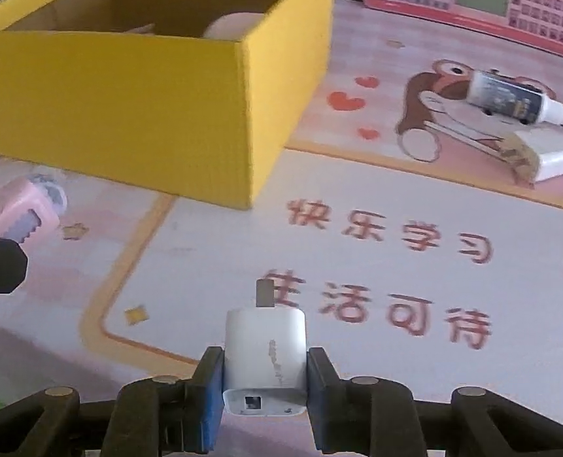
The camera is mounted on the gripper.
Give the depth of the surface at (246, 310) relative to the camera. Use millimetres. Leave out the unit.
142

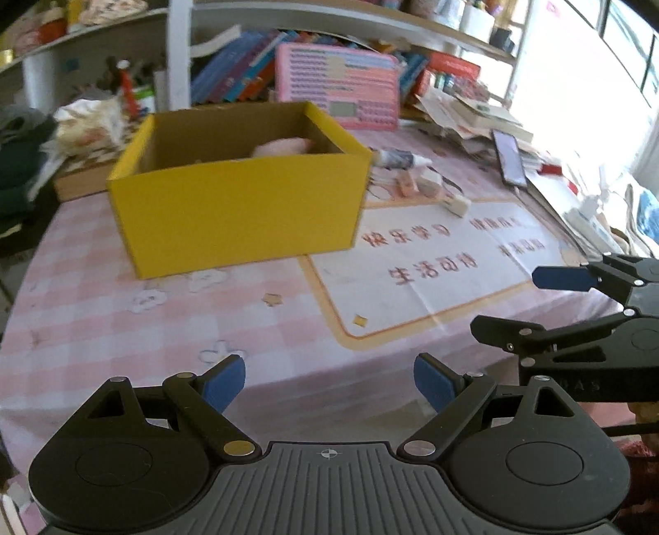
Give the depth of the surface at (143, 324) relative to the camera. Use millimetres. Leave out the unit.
245

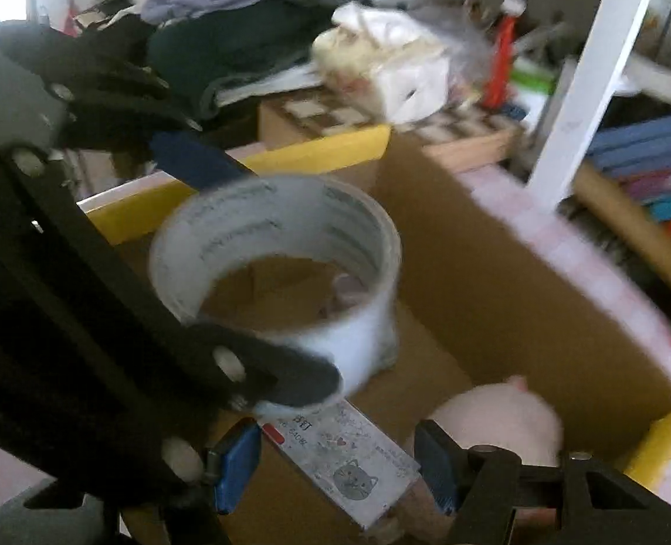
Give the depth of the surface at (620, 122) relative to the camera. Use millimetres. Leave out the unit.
422

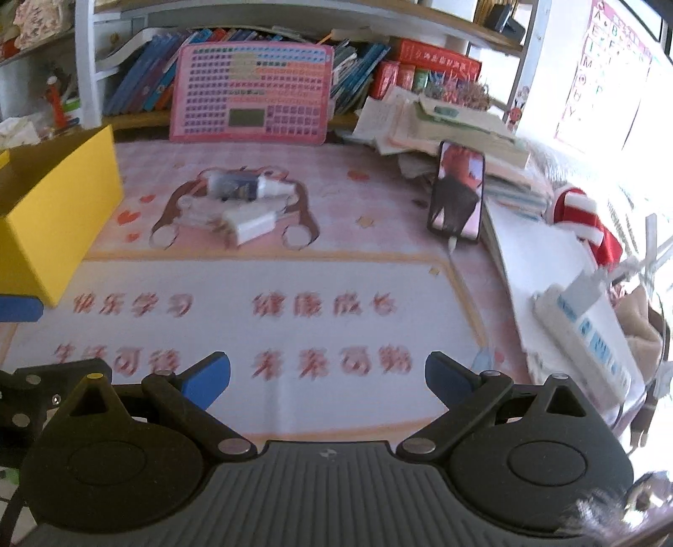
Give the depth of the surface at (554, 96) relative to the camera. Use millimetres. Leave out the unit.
751

